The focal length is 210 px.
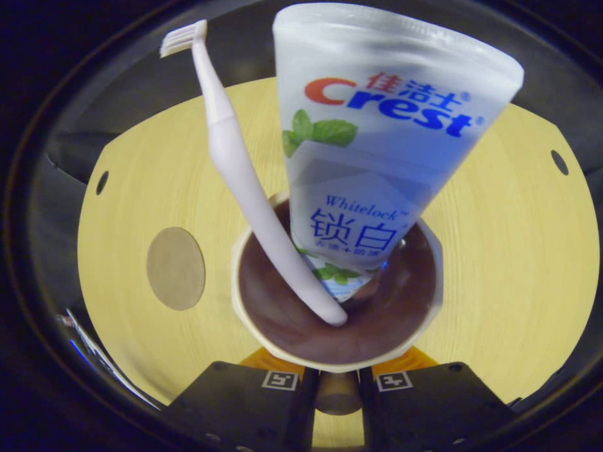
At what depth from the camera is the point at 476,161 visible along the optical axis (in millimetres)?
171

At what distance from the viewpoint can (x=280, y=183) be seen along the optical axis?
0.199 metres

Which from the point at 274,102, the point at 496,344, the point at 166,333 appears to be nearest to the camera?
the point at 496,344

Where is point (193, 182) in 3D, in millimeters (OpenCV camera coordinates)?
(-123, -57, 215)

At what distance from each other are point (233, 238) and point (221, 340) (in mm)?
107

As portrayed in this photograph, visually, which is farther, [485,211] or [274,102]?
[274,102]

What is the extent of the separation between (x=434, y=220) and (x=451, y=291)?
75mm

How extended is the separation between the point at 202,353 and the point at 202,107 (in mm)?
389

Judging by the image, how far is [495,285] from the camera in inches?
5.36

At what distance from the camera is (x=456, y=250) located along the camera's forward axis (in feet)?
0.505

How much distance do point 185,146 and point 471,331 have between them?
1.365ft

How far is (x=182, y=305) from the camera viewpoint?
17.5 centimetres

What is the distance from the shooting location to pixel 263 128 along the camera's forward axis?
219mm

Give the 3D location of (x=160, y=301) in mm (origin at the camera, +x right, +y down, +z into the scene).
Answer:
(-161, 87, 184)

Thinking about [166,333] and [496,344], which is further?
[166,333]

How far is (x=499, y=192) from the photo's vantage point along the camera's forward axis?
15.8 centimetres

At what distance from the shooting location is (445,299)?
0.473 ft

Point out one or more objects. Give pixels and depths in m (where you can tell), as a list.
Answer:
- coaster (176, 269): 0.187 m
- cup (338, 304)
